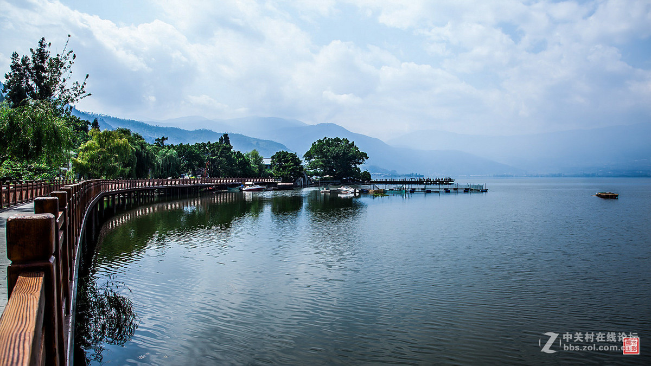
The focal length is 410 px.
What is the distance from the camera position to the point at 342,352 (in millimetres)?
9297

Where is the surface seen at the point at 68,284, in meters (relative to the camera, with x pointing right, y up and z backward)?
(-3.20, -1.27, -5.09)

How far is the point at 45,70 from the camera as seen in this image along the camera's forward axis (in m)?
37.1

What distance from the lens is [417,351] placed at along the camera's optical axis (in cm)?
934

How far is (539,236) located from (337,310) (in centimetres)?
1790

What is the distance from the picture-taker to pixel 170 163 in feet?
212

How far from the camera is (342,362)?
29.0ft

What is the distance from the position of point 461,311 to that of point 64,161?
70.9 ft

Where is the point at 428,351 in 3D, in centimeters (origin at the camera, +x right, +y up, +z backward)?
(235, -385, -934)

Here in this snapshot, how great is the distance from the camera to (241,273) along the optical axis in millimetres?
15531

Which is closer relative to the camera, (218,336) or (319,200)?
(218,336)

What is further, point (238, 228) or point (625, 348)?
point (238, 228)

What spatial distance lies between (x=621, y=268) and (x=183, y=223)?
25875 millimetres

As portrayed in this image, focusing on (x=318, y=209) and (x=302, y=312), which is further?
(x=318, y=209)

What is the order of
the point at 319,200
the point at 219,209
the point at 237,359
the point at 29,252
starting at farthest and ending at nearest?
the point at 319,200
the point at 219,209
the point at 237,359
the point at 29,252

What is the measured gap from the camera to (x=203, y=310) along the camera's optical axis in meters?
11.6

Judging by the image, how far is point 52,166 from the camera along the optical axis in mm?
30750

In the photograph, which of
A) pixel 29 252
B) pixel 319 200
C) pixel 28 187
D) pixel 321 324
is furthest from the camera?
pixel 319 200

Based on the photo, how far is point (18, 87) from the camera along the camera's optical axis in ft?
120

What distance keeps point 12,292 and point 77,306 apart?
11325mm

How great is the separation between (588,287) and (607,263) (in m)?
4.50

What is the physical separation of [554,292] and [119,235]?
21.7 meters

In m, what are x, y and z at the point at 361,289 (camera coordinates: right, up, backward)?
(1.19, -3.57, -13.71)
